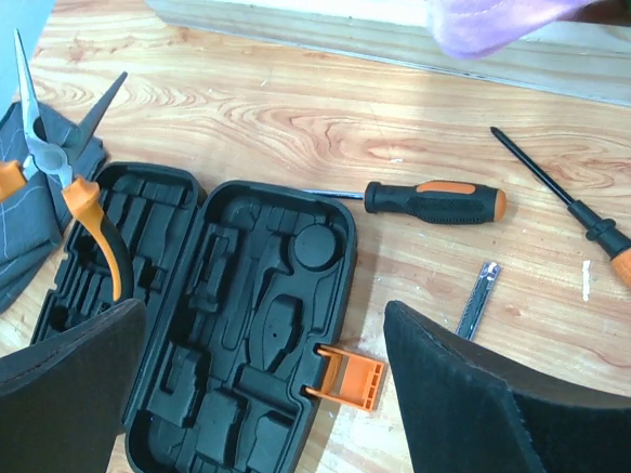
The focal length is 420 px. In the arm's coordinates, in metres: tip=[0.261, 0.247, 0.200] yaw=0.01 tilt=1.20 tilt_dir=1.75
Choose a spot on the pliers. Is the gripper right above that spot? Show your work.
Pliers: at (1, 179)
Going straight down, the gripper lands at: (377, 351)
Gap right in the picture ≈ -0.127 m
Gap up in the picture ≈ 0.069 m
Picture right, in the arm's axes = (cos(yaw), sin(yaw)) = (cos(0.01), sin(0.01)) = (1.000, 0.010)
Picture up, in the arm's axes = (-sin(yaw), cos(yaw)) = (-0.010, 1.000)
Move = gap right · picture right + gap up · picture up = -0.127 · (1.000, 0.010) + 0.069 · (-0.010, 1.000) = (-0.128, 0.068) m
Goal = tip + move = (0.261, 0.247) + (-0.128, 0.068) = (0.133, 0.315) m
Length of the move = √((-0.128)² + 0.068²) = 0.145 m
Lined up (within 0.02 m)? 0.145 ≥ 0.02, so no
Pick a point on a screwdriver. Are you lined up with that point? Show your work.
Screwdriver: at (603, 232)
Going straight down, the gripper lands at: (377, 351)
Gap right in the picture ≈ 0.148 m
Gap up in the picture ≈ 0.066 m
Picture right, in the arm's axes = (cos(yaw), sin(yaw)) = (cos(0.01), sin(0.01)) = (1.000, 0.010)
Picture up, in the arm's axes = (-sin(yaw), cos(yaw)) = (-0.010, 1.000)
Move = gap right · picture right + gap up · picture up = 0.148 · (1.000, 0.010) + 0.066 · (-0.010, 1.000) = (0.147, 0.067) m
Goal = tip + move = (0.261, 0.247) + (0.147, 0.067) = (0.408, 0.314) m
Length of the move = √(0.147² + 0.067²) = 0.162 m
Lined up (within 0.02 m)? 0.162 ≥ 0.02, so no
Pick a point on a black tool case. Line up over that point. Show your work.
Black tool case: at (245, 270)
Going straight down, the gripper lands at: (377, 351)
Gap right in the picture ≈ -0.107 m
Gap up in the picture ≈ 0.072 m
Picture right, in the arm's axes = (cos(yaw), sin(yaw)) = (cos(0.01), sin(0.01)) = (1.000, 0.010)
Picture up, in the arm's axes = (-sin(yaw), cos(yaw)) = (-0.010, 1.000)
Move = gap right · picture right + gap up · picture up = -0.107 · (1.000, 0.010) + 0.072 · (-0.010, 1.000) = (-0.108, 0.071) m
Goal = tip + move = (0.261, 0.247) + (-0.108, 0.071) = (0.153, 0.318) m
Length of the move = √((-0.108)² + 0.071²) = 0.129 m
Already lined up (within 0.02 m)? 0.129 ≥ 0.02, so no
